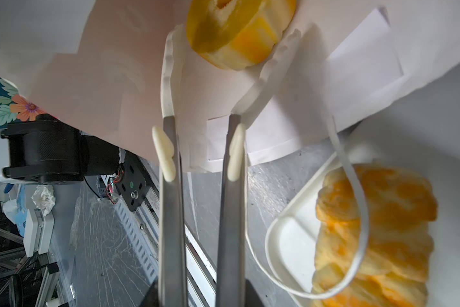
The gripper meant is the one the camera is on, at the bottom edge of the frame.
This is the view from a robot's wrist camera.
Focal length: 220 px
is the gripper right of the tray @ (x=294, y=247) nope
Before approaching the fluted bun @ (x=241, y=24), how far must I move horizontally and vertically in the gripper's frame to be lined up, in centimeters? right: 2.9 cm and up: 10.2 cm
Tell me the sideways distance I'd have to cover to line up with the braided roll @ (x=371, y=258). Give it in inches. right: 4.0 in
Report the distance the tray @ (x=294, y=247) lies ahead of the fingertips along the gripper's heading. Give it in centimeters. 8.3 cm
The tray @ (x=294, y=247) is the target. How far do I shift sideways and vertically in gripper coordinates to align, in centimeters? right: 8.8 cm and down: 6.3 cm
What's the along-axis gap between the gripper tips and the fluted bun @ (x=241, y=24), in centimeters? 10.4 cm
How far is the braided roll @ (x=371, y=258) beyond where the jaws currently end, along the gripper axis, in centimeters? 2.8 cm
